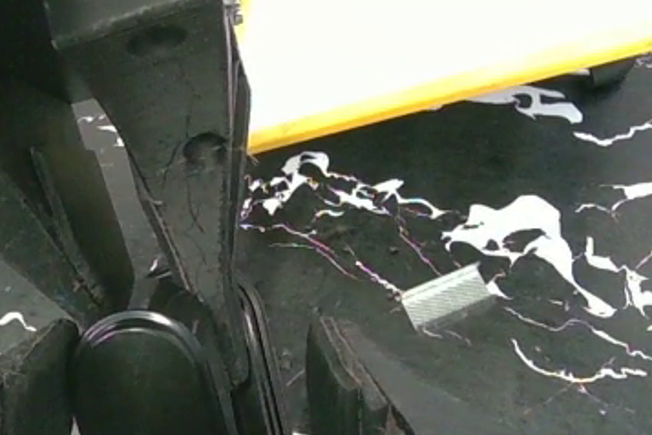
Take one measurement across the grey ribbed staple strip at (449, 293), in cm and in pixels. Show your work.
Actual size ≈ 2.7 cm
Endpoints: (408, 313), (481, 279)
Size in pixels = √((481 - 408)² + (313 - 279)²) = 81 px
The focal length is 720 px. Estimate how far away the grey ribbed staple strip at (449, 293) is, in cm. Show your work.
Distance from the camera = focal length · actual size / size in pixels = 720 · 2.7 / 81 = 24.0 cm
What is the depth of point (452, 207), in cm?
25.5
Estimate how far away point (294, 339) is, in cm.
24.6
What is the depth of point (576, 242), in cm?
24.3
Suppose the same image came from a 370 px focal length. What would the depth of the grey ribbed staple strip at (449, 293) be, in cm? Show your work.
Distance from the camera = focal length · actual size / size in pixels = 370 · 2.7 / 81 = 12.3 cm
